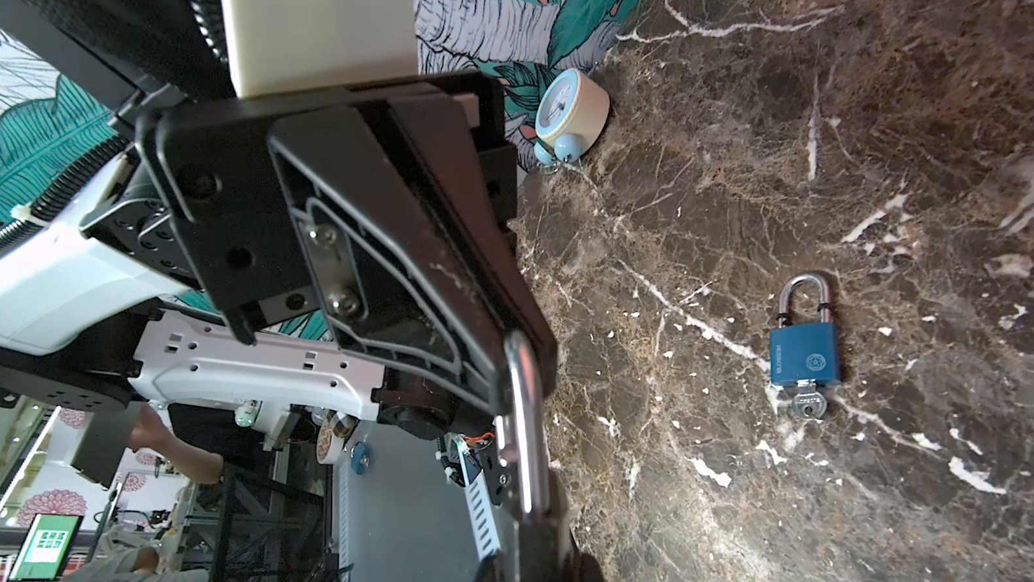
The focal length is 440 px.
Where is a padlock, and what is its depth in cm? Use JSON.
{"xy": [804, 358], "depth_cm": 27.2}
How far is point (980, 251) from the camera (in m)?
0.234
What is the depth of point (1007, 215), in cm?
23.0
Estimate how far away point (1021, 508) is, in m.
0.197
